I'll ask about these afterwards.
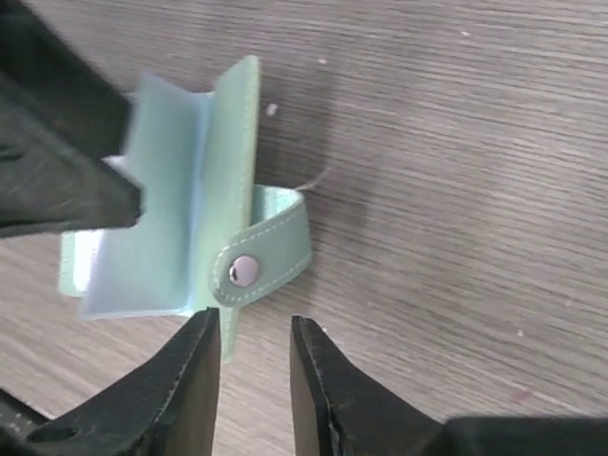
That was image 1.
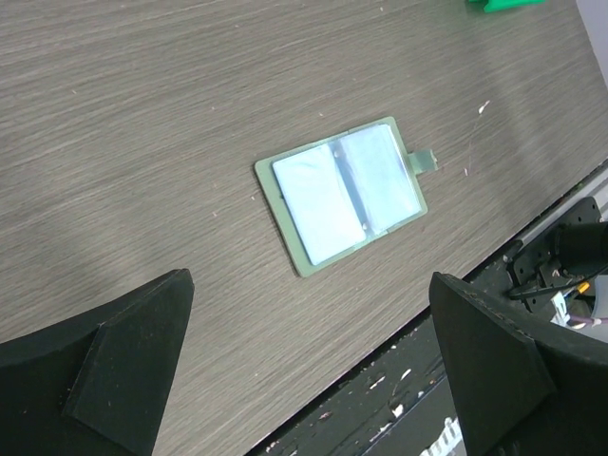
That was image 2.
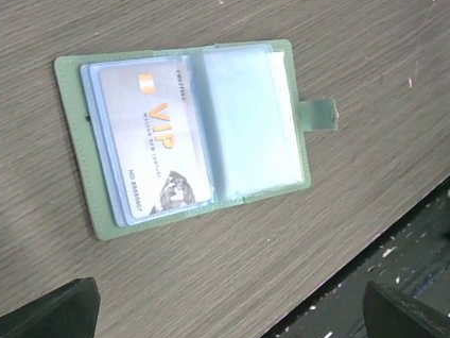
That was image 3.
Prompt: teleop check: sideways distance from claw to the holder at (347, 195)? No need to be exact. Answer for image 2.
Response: Probably 32 millimetres right.

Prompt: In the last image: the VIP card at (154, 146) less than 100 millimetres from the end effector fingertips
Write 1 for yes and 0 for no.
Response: 0

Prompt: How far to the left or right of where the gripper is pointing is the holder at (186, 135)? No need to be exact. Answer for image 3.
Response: Approximately 28 millimetres left.

